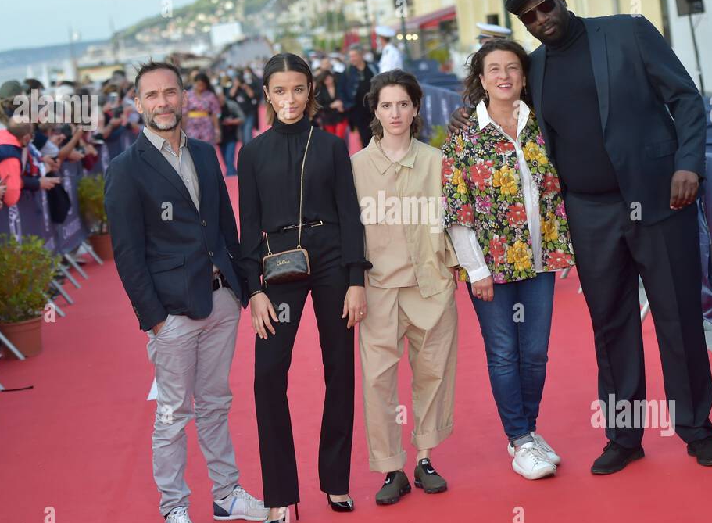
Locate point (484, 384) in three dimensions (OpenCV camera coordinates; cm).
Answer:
(83, 80, 819)

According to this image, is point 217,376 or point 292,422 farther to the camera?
point 292,422

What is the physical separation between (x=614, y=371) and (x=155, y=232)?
7.70 feet

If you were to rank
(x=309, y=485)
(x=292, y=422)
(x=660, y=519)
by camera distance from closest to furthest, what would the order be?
1. (x=660, y=519)
2. (x=309, y=485)
3. (x=292, y=422)

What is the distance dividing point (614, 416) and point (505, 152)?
141 centimetres

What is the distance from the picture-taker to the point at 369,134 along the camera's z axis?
20.7 meters

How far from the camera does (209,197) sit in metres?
5.86

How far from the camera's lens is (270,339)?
5.75m

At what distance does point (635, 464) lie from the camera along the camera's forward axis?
20.2 feet

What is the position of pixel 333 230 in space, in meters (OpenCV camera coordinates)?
(-0.10, -0.14, 5.75)

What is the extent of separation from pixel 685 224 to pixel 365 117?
1663 cm

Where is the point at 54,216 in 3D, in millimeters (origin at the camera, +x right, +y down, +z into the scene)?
(-3278, -494, 13868)

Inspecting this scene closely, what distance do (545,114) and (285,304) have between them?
154 centimetres

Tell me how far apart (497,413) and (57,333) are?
5.73 m

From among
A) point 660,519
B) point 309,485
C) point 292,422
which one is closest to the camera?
point 660,519

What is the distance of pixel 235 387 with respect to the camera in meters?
9.13

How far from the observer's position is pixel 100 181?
53.6 ft

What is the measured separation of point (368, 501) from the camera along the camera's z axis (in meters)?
6.14

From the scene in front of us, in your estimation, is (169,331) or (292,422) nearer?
(169,331)

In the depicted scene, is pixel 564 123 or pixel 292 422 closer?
pixel 564 123

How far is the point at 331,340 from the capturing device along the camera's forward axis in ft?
19.1

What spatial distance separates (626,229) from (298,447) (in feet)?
7.94

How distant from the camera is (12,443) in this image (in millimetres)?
8248
